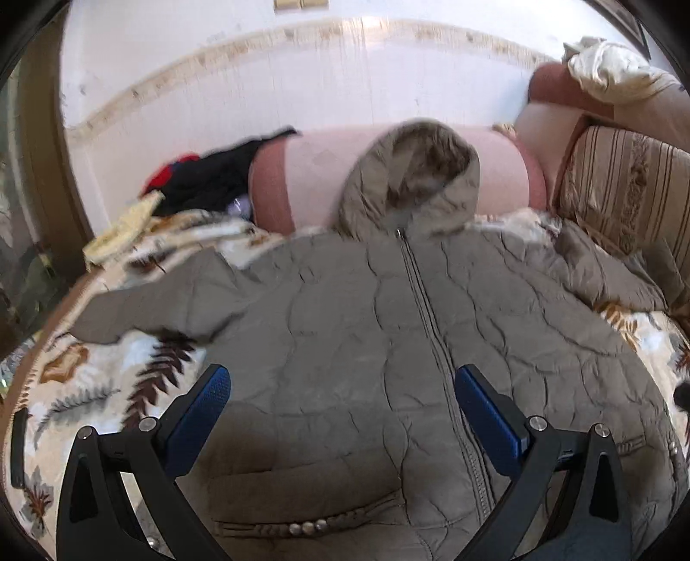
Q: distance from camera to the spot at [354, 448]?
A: 0.173 metres
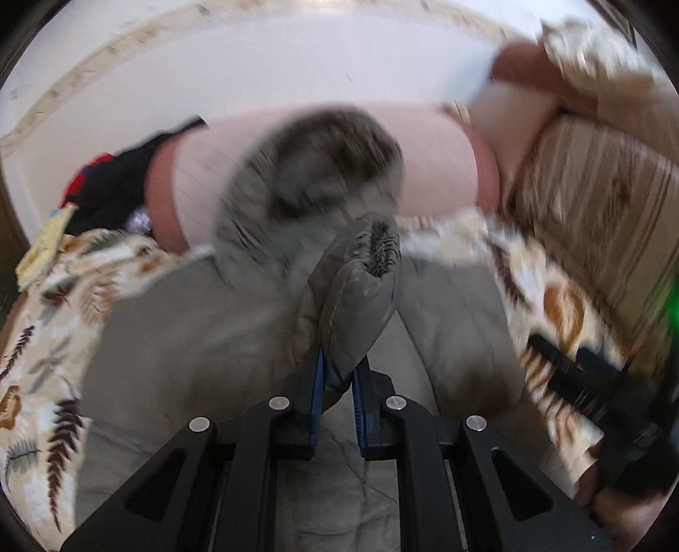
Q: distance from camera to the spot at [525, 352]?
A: 0.267 metres
